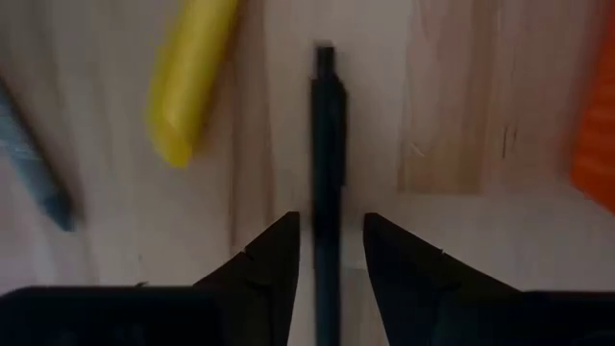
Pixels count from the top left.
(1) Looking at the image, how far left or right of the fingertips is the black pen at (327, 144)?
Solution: 4 millimetres left
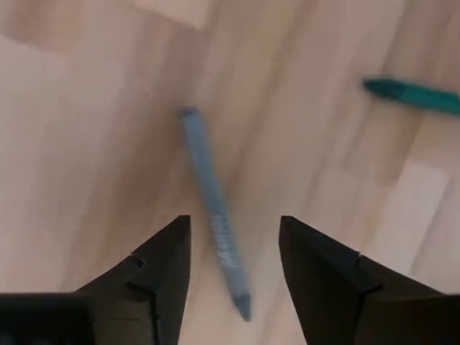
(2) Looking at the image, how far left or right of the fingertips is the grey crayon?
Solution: 9 millimetres left
